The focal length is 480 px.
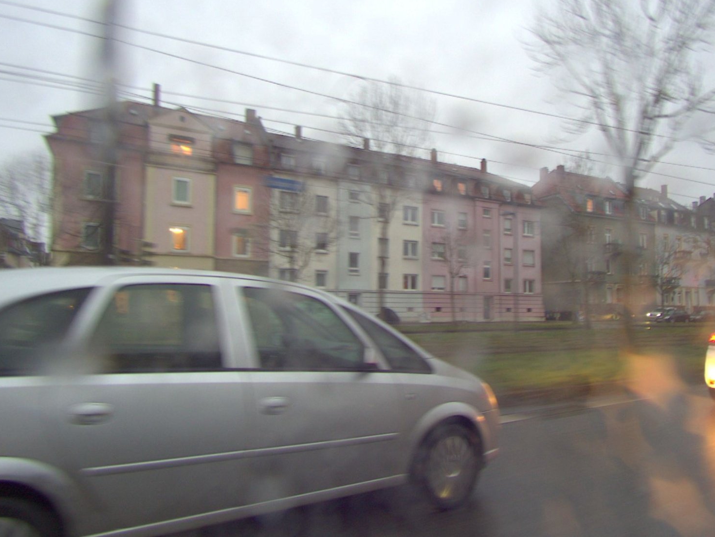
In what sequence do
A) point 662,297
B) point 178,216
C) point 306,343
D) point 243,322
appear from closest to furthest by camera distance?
point 243,322 < point 306,343 < point 178,216 < point 662,297

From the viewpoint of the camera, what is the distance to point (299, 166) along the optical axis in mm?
9206

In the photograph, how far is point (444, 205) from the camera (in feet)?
155

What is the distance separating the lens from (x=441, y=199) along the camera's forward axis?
155 feet

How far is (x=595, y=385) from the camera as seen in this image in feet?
25.7

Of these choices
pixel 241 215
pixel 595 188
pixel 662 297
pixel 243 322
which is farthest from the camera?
pixel 662 297

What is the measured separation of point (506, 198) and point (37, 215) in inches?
1646

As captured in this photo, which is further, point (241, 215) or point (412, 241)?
point (412, 241)

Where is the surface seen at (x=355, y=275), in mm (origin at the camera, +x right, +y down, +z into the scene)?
(-179, 626, 42304)

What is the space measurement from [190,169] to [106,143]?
1280 inches

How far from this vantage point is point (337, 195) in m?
42.2

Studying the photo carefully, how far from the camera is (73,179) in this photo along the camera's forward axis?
33.8 metres

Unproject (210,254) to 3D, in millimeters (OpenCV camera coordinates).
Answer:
(-11039, -995, 36389)

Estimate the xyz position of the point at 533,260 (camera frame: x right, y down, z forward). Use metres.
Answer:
(19.35, -0.80, 52.24)

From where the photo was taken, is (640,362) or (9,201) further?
(9,201)

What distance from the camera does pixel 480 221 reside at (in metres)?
49.0

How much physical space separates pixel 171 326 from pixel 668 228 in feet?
244

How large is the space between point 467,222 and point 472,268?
4.48 m

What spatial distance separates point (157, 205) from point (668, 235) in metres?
62.7

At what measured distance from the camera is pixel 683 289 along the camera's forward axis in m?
65.0

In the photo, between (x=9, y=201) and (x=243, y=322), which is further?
(x=9, y=201)

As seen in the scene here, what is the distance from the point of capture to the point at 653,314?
4948cm

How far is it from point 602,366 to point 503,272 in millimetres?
42988
